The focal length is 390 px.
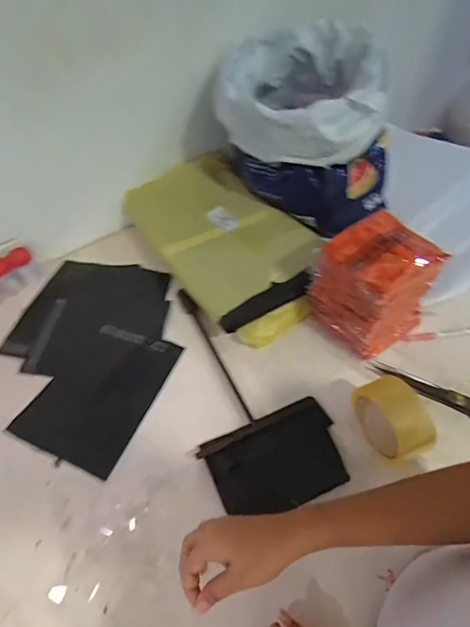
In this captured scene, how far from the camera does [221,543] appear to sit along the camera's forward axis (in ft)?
1.229

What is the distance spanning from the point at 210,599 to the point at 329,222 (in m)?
0.618

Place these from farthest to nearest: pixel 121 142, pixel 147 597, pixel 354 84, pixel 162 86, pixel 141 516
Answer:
pixel 121 142 > pixel 162 86 > pixel 354 84 > pixel 141 516 > pixel 147 597

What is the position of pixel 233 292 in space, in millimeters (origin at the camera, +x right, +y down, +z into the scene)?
(-3, -36, 687)

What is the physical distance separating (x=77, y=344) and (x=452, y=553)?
0.593 m

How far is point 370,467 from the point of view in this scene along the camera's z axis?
1.642 feet

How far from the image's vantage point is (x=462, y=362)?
61.3 cm

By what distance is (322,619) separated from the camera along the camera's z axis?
0.424 meters

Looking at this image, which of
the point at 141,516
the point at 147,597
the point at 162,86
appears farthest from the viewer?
the point at 162,86

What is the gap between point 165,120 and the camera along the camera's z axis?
3.892 ft

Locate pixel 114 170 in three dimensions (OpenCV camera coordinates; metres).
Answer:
(-0.399, -0.470, 1.300)

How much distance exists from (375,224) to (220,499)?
43.7cm

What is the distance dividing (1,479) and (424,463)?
0.571m

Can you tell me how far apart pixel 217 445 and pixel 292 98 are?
668 millimetres

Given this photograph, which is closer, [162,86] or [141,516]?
[141,516]

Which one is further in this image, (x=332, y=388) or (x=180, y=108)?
(x=180, y=108)

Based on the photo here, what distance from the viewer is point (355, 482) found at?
49.7cm

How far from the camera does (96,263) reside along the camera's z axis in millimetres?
804

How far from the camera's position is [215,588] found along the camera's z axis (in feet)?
1.198

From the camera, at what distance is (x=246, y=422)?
56.2 cm

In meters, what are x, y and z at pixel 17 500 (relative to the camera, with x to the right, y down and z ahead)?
(-0.291, 0.250, 0.526)

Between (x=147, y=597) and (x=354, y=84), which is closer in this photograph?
(x=147, y=597)

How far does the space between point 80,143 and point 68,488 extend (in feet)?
3.521
